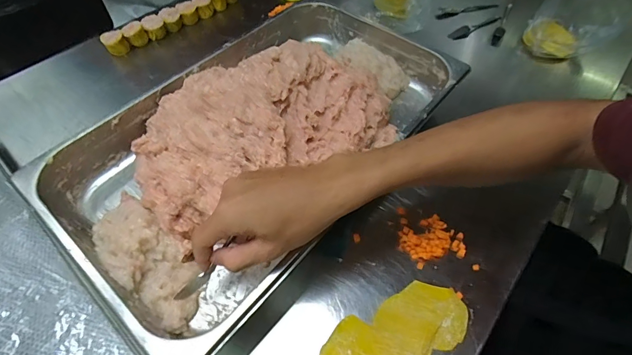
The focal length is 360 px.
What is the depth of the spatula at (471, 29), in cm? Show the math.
Edges: (452, 40), (499, 16)
Real size ≈ 10.2 cm
Size in the image = √((499 − 452)² + (40 − 16)²) = 53 px
Distance = focal length × real size / size in the image = 360 × 10.2 / 53 = 69.3 cm
